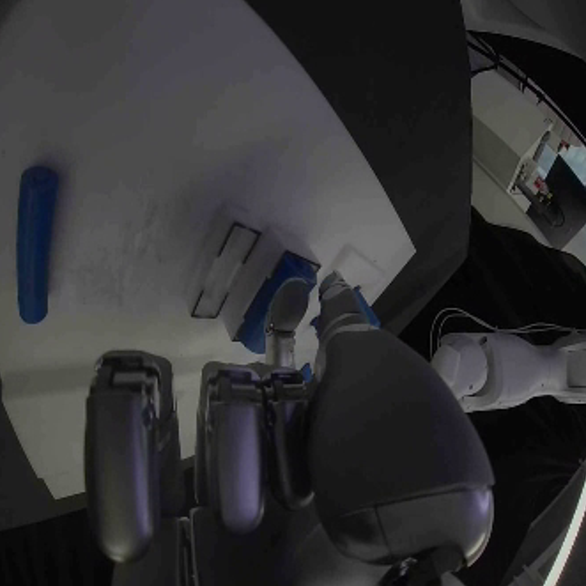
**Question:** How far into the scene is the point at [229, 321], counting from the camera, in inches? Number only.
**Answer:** 6.2

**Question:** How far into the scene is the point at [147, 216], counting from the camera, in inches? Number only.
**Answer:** 3.8

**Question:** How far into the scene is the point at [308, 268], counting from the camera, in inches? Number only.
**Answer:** 6.2

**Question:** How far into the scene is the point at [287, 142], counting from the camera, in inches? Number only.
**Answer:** 4.6

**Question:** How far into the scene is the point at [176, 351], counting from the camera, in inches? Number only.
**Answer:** 6.3

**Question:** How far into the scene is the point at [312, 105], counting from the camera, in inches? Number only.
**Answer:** 4.4

